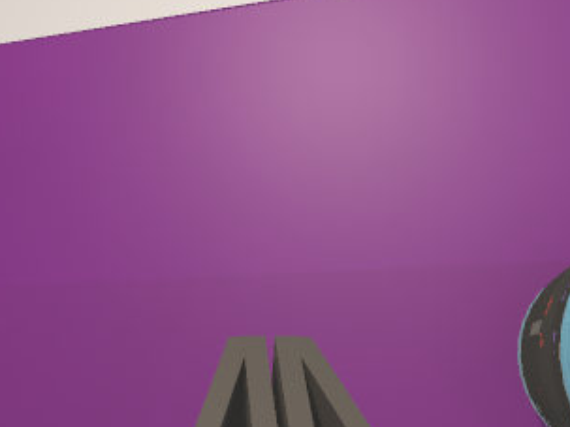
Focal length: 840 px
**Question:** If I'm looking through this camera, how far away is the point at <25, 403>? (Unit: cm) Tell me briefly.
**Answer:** The point at <25, 403> is at a depth of 33.6 cm.

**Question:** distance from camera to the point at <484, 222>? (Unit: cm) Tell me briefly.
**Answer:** In camera coordinates, the point at <484, 222> has a depth of 31.6 cm.

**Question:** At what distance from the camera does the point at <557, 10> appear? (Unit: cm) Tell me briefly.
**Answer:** Seen from the camera, the point at <557, 10> lies at a depth of 32.3 cm.

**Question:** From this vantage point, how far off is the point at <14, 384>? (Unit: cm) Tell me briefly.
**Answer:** From the lens, the point at <14, 384> is about 33.9 cm away.

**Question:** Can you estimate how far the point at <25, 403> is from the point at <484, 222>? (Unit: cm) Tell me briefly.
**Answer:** Straight-line distance, the point at <484, 222> to the point at <25, 403>: 19.2 cm.

